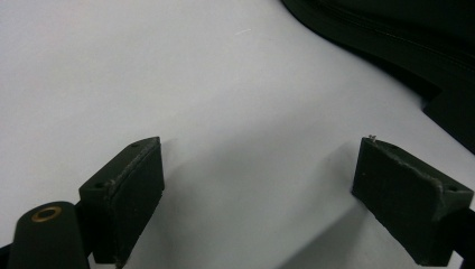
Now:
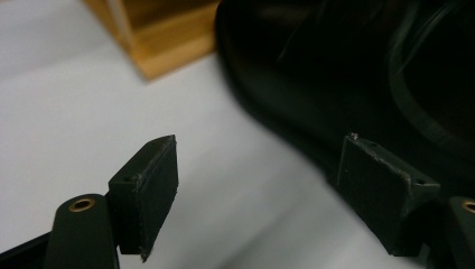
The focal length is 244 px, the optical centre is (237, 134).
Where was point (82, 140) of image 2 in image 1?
[91, 49]
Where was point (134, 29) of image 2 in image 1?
out of view
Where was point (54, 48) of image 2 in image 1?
out of view
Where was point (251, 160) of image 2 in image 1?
[316, 77]
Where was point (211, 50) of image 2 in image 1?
out of view
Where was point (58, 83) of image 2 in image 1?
out of view
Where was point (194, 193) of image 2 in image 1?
[237, 114]
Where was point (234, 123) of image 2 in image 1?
[290, 32]
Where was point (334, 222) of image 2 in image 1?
[445, 161]
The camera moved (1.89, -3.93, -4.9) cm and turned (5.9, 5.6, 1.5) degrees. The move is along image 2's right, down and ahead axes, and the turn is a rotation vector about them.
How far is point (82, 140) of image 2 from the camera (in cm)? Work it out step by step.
In image 1: (91, 49)
Lens distortion: small
With the camera's turn undone = (91, 49) rotated by (-5.9, -5.6, -1.5) degrees = (60, 76)
Disparity in y = 76 - 140 = -64 px
Pixels from centre = 76 - 134 = -58 px
Depth = (focal length * move down - pixels from centre * move ahead) / disparity = (244 * (-3.93) - (-58) * (-4.9)) / (-64) = (-958.92 - 284.2) / (-64) = -1243.12 / (-64) = 19.4 cm
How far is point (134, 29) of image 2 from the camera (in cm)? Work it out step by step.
In image 1: out of view, so can't triangulate
Estimated depth ~ 26.4 cm
